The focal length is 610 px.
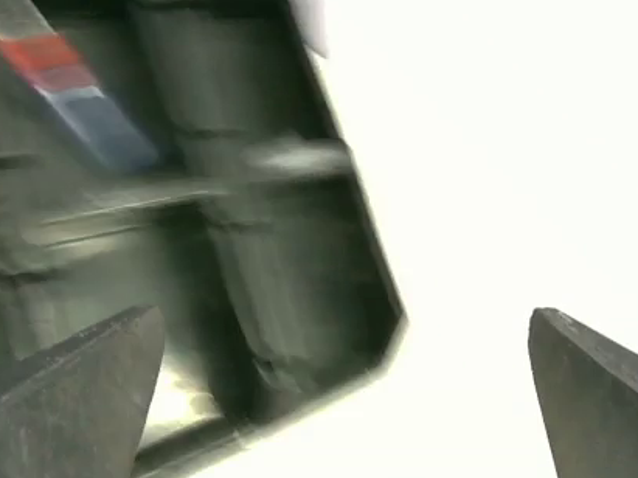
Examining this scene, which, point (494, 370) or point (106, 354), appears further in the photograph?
point (494, 370)

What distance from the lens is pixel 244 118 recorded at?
0.407 m

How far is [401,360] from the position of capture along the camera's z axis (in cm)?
51.9

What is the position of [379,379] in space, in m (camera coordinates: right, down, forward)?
(0.051, 0.117, 0.502)

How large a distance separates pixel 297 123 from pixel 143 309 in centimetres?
30.5

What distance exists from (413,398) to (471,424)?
0.071 meters

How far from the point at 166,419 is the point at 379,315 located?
0.168m

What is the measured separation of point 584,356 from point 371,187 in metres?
0.447

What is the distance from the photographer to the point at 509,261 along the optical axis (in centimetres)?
62.3

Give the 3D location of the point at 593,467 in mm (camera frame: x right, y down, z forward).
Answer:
(49, 41, 104)

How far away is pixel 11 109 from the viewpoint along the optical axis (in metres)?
0.339

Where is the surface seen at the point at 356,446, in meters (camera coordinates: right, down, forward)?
(0.030, 0.165, 0.477)

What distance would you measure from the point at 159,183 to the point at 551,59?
1.147 ft

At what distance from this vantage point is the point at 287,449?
44.7 centimetres

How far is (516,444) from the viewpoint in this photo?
567mm

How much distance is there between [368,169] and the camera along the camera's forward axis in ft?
1.813

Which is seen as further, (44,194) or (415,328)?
(415,328)

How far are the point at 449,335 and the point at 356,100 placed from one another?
235 mm

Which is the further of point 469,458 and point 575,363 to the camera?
point 469,458

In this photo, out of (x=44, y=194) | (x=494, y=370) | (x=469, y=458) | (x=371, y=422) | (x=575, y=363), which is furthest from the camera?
(x=494, y=370)

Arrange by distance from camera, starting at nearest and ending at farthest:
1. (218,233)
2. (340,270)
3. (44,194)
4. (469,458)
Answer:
(44,194)
(218,233)
(340,270)
(469,458)

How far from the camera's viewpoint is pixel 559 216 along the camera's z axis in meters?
0.641

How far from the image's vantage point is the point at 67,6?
374 millimetres
